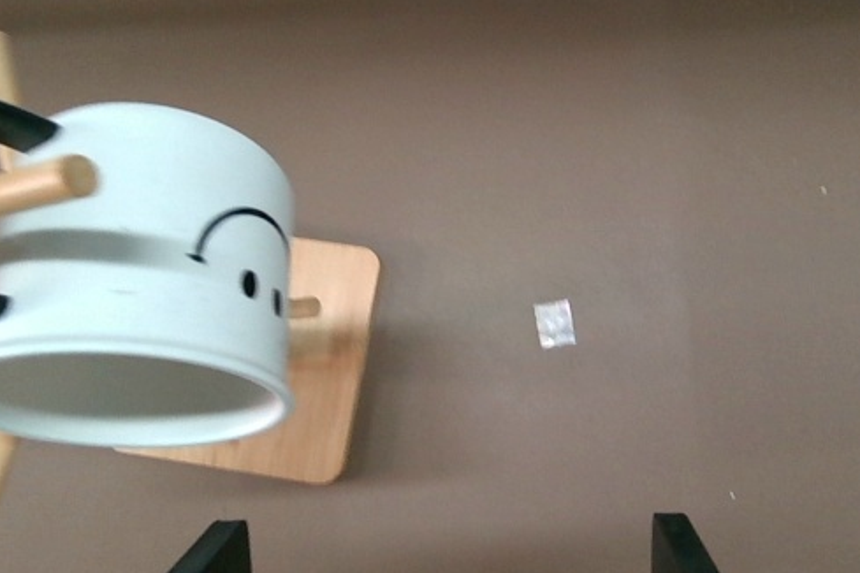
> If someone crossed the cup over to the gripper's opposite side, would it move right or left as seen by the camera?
right
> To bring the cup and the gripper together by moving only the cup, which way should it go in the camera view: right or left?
right
